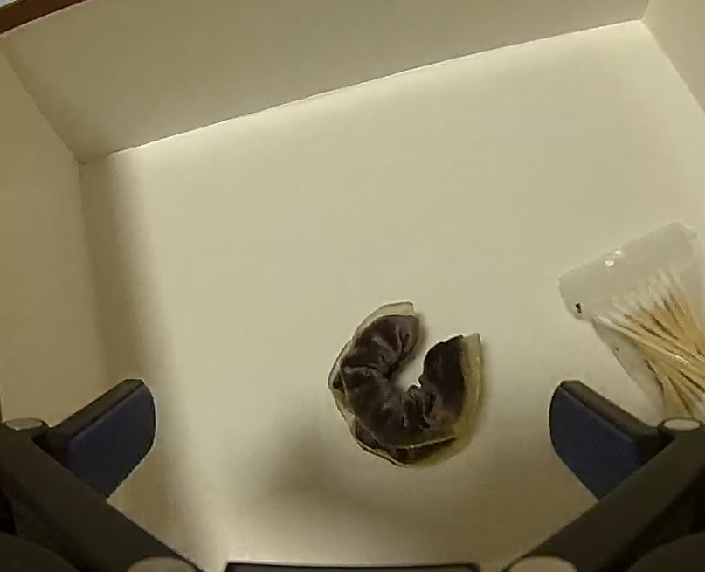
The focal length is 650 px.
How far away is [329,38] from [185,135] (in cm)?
9.2

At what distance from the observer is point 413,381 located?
10.47 inches

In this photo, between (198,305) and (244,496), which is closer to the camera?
(244,496)

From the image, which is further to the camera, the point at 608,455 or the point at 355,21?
the point at 355,21

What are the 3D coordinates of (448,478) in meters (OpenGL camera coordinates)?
(0.040, -0.081, -0.262)

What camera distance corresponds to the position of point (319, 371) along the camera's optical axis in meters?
0.281

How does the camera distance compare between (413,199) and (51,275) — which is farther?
(413,199)

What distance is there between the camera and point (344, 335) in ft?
0.938

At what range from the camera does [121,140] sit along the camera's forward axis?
315mm

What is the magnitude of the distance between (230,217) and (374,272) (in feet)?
0.245

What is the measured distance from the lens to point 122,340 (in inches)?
11.33

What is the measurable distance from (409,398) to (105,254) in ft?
0.537

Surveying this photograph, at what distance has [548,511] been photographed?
0.254m

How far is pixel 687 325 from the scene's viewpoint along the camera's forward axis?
0.261 metres

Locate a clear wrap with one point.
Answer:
(409, 385)

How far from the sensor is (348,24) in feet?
0.947

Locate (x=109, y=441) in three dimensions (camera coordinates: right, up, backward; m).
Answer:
(-0.047, -0.031, -0.118)

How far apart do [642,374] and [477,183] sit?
0.395 feet
